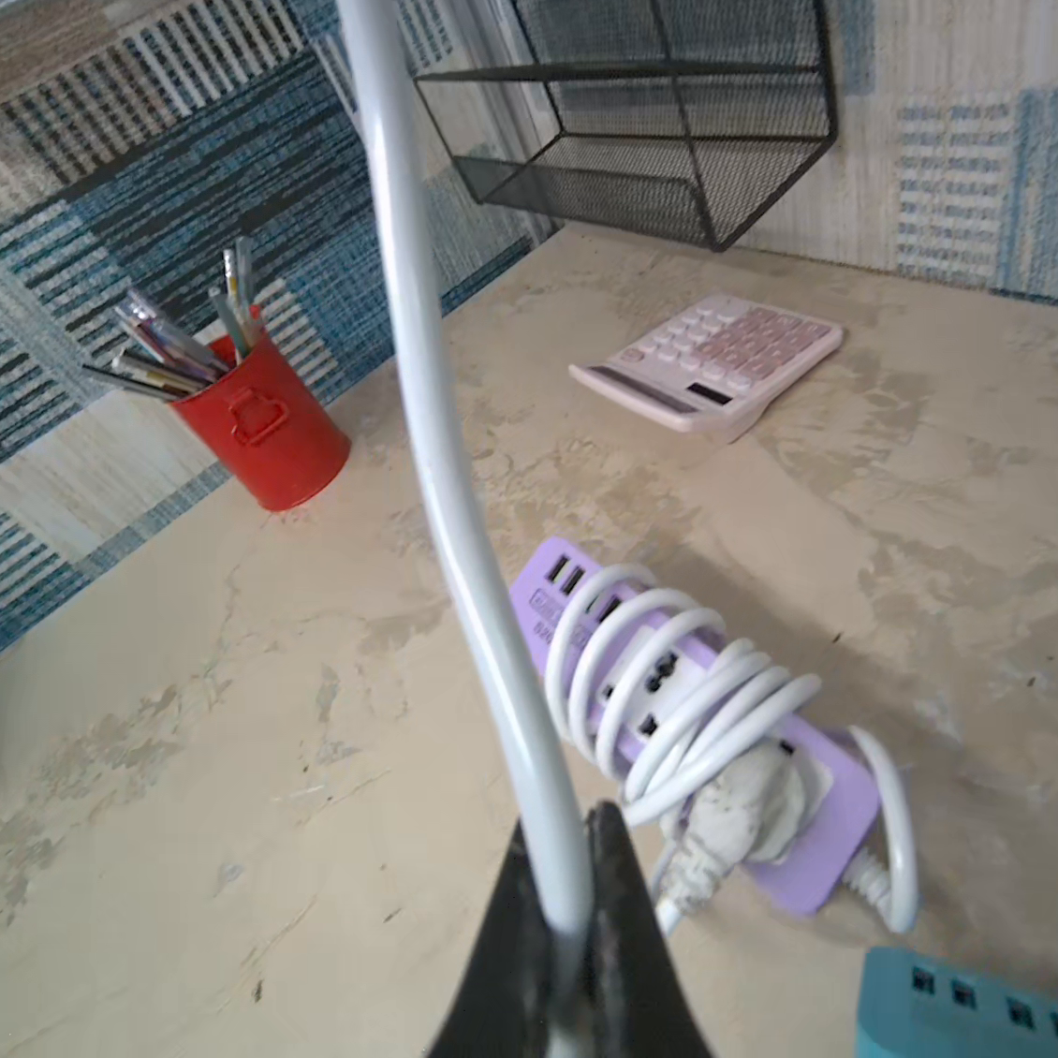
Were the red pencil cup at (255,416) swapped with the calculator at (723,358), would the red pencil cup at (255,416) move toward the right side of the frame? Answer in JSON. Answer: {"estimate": "yes"}
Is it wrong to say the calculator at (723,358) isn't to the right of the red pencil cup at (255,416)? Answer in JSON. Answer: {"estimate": "yes"}
